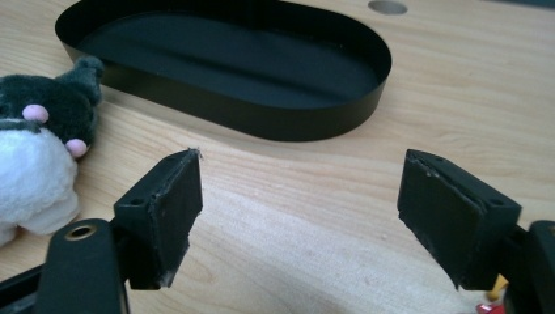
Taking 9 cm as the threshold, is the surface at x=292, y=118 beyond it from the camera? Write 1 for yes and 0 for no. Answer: 1
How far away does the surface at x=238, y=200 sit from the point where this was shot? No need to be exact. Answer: 16 cm
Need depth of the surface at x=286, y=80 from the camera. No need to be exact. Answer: 24 cm
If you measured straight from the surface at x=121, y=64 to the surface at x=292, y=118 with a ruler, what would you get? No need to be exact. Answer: 14 cm
